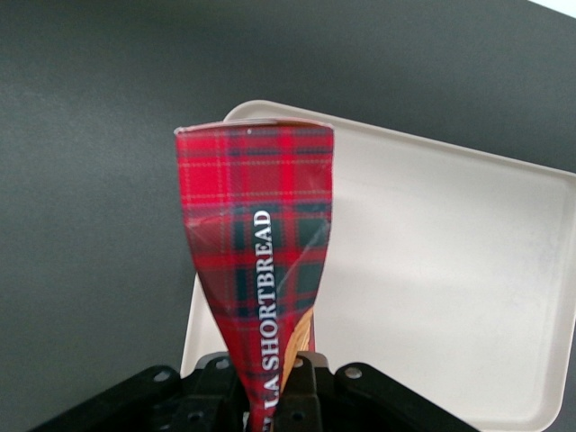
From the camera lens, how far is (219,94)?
0.28 metres

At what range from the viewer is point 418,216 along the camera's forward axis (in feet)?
1.06

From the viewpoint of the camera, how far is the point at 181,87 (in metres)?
0.27

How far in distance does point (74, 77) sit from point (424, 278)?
1.101 ft

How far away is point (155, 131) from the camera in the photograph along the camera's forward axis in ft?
0.89

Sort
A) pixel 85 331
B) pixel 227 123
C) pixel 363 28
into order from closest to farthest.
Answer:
pixel 227 123, pixel 85 331, pixel 363 28

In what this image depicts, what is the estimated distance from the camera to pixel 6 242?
0.25m

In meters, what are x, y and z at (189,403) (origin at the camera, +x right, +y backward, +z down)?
(-0.026, -0.090, 0.047)

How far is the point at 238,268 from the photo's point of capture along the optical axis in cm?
9.1

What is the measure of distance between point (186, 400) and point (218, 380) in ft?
0.06

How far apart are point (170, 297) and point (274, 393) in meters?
0.20

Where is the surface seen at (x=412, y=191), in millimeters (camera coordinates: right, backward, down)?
(113, -321, -27)

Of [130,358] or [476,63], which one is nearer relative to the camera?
[130,358]

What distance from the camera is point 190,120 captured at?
277 mm

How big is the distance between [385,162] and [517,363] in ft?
0.82

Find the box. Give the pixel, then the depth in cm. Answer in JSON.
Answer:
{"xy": [261, 261], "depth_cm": 9.1}

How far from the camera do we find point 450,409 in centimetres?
33.8

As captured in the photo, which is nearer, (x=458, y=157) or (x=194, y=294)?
(x=194, y=294)

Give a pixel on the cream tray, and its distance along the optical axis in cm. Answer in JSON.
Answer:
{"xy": [449, 280], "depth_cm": 33.3}
